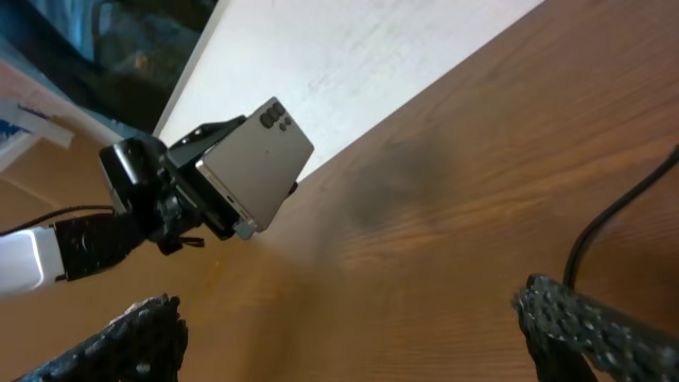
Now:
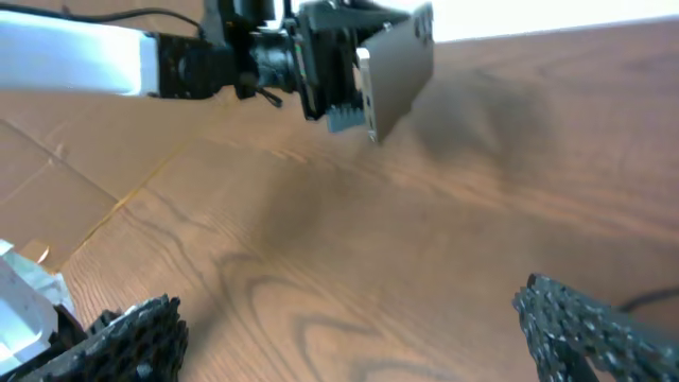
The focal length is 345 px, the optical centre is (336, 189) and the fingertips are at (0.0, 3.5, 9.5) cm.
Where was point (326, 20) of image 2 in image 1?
[184, 154]
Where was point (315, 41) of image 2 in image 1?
[186, 175]
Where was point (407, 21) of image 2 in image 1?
[248, 121]
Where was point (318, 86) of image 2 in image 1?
[211, 207]
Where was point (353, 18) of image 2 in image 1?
[206, 141]
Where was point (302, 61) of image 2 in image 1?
[187, 195]
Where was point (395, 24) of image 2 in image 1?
[237, 128]
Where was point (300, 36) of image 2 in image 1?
[173, 177]
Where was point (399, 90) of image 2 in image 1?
[268, 176]
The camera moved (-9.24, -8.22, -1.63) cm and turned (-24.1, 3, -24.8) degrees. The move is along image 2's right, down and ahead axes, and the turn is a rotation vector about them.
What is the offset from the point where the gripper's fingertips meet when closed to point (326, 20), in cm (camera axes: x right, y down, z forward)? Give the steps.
In image 1: (184, 154)
Lens distortion: small
With the camera's turn undone = (184, 154) rotated by (24.1, -3, 24.8) degrees = (201, -93)
Parallax in x = 201 - 326 = -125 px
Pixels from centre = 201 - 336 = -135 px
Depth = (focal length * move right - pixels from centre * move ahead) / parallax = (345 * (-9.24) - (-135) * (-1.63)) / (-125) = (-3187.8 - 220.05) / (-125) = -3407.85 / (-125) = 27.3 cm
Right of the camera = (x - centre x) * depth / focal length = (326 - 336) * 27.3 / 345 = -0.8 cm
Down from the camera = (y - centre y) * depth / focal length = (20 - 189) * 27.3 / 345 = -13.4 cm
Offset = (right, down, depth) - fingertips = (-0.8, -13.4, 27.3) - (0.0, 3.5, 9.5) = (-0.8, -16.9, 17.8) cm
Between the fingers? no
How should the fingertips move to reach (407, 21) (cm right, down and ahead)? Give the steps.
In image 1: (248, 121)
Lens distortion: small
With the camera's turn undone = (248, 121) rotated by (24.1, -3, 24.8) degrees = (289, -99)
Parallax in y = -99 - 21 = -120 px
Pixels from centre = -99 - 189 = -288 px
Depth = (focal length * move down - pixels from centre * move ahead) / parallax = (345 * (-8.22) - (-288) * (-1.63)) / (-120) = (-2835.9 - 469.44) / (-120) = -3305.34 / (-120) = 27.5 cm
Right of the camera = (x - centre x) * depth / focal length = (407 - 336) * 27.5 / 345 = 5.7 cm
Down from the camera = (y - centre y) * depth / focal length = (21 - 189) * 27.5 / 345 = -13.4 cm
Offset = (right, down, depth) - fingertips = (5.7, -13.4, 27.5) - (0.0, 3.5, 9.5) = (5.7, -16.9, 18.0) cm
Between the fingers? no
